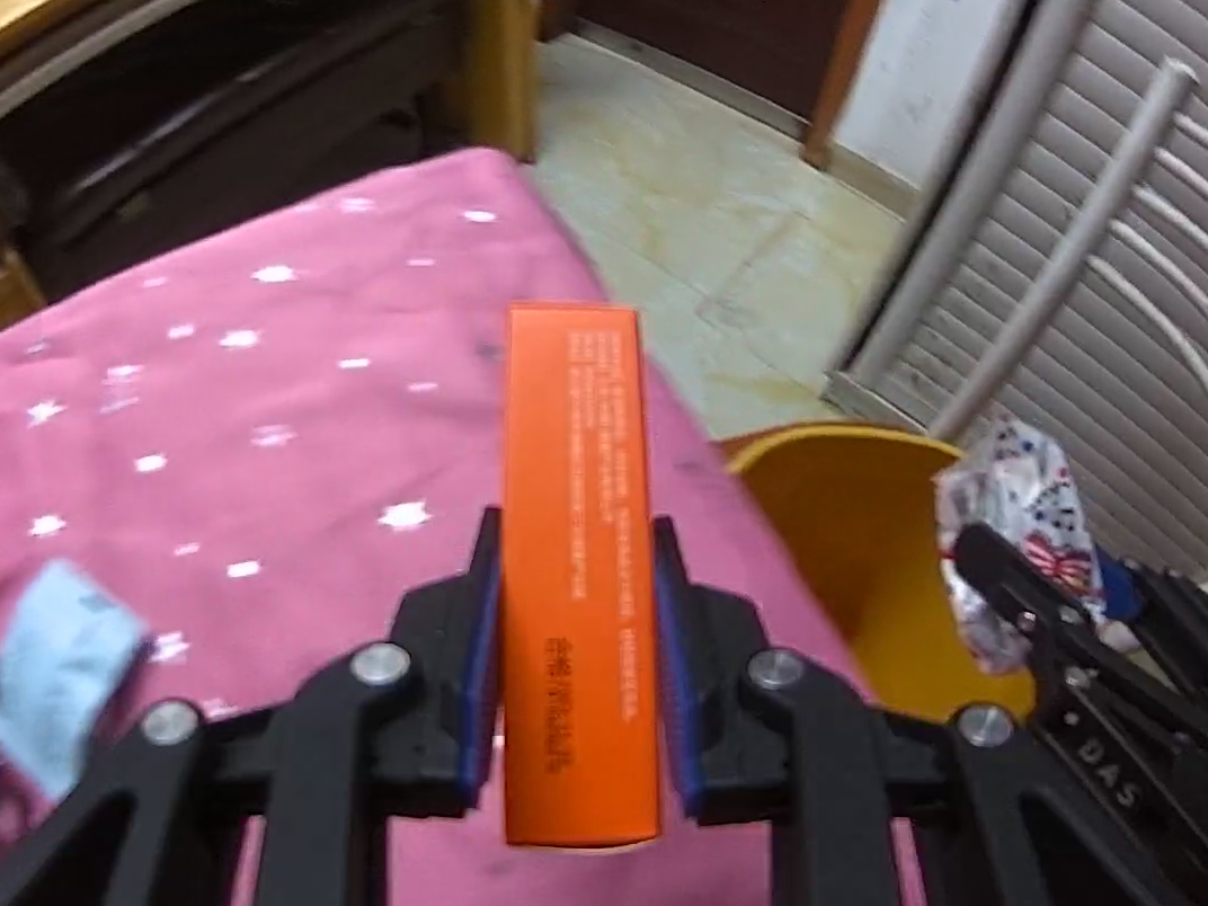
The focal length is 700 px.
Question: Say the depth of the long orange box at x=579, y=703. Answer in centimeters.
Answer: 9.1 centimeters

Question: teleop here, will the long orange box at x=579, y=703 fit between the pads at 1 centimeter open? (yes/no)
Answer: No

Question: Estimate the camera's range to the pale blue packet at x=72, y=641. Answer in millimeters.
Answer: 160 millimeters

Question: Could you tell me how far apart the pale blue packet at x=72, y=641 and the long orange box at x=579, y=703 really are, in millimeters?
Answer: 174 millimeters

